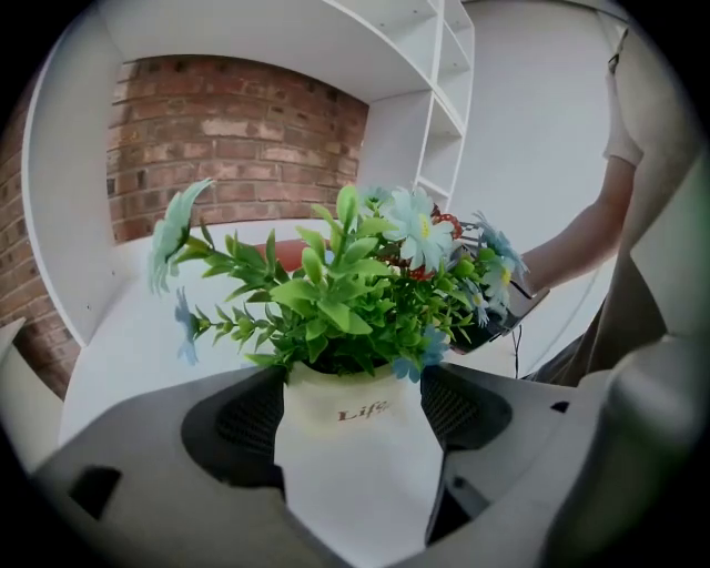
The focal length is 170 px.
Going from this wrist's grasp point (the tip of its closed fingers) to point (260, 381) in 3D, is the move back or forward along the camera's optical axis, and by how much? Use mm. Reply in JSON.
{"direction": "back", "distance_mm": 53}

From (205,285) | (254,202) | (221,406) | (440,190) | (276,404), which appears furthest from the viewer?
(440,190)

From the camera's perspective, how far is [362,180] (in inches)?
20.13

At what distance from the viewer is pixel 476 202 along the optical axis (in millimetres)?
718

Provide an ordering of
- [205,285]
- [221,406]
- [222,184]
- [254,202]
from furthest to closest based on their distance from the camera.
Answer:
[254,202], [222,184], [205,285], [221,406]

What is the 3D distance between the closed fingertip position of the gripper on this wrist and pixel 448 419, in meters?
0.064

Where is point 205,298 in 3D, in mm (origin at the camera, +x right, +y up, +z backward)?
(-252, -27, -227)

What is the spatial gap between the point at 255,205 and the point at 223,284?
0.289m

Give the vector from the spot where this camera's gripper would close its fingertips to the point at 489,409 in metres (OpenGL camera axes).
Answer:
(0.034, 0.013, 0.073)

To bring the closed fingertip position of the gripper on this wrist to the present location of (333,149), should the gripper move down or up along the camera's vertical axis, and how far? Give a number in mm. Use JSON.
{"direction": "up", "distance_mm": 522}

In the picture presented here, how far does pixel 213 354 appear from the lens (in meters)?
0.154

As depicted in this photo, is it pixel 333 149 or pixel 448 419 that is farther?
pixel 333 149

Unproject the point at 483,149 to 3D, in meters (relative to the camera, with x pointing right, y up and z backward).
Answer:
(0.658, 0.690, -0.599)

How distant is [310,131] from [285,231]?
33.8cm

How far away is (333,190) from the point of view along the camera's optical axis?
22.84 inches

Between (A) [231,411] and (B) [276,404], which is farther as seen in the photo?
(B) [276,404]

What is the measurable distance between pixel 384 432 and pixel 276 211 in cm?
58.4

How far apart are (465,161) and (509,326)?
961 mm

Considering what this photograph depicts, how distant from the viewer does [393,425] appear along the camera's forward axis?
129 mm

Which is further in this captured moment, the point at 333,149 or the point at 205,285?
the point at 333,149

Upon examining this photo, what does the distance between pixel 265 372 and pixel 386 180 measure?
0.530 m

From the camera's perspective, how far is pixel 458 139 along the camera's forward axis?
0.449 metres

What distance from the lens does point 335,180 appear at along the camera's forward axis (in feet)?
1.853

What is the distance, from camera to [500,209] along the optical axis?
25.26 inches

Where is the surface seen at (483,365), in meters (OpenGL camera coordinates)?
(0.205, -0.133, -0.215)

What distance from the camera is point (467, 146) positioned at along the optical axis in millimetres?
648

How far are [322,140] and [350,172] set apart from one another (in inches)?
6.44
